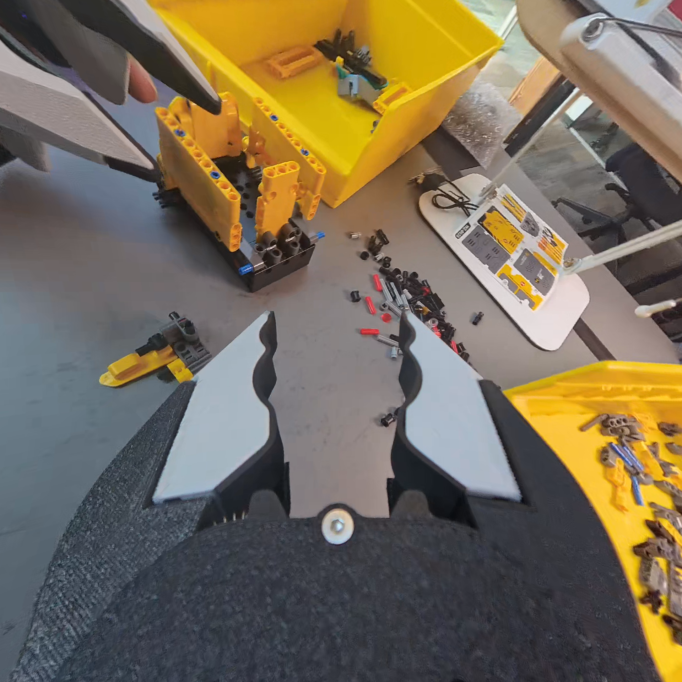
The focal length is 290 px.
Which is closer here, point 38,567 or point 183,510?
point 183,510

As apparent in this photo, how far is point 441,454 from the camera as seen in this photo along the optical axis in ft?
0.22

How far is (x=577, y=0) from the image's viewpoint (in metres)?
0.19

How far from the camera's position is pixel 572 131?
9.100 feet

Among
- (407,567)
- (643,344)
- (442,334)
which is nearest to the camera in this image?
(407,567)

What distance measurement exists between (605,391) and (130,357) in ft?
1.03

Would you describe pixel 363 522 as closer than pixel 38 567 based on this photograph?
Yes

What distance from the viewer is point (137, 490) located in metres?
0.06

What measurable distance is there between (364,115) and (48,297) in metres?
0.37

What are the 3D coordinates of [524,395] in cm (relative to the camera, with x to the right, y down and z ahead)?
(12.4, 3.7, 19.4)

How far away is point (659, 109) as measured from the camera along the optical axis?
7.18 inches

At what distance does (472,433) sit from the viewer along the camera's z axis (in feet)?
0.24

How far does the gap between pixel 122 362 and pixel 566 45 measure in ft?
1.15

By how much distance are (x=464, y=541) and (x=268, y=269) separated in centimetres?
18.7

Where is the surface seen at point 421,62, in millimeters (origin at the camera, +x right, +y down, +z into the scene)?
(103, -358, 368)

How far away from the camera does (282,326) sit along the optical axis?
0.21 metres

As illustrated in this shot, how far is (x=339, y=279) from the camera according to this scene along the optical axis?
248 millimetres

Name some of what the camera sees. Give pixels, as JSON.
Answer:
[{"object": "yellow-and-black brick model", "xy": [236, 191]}]
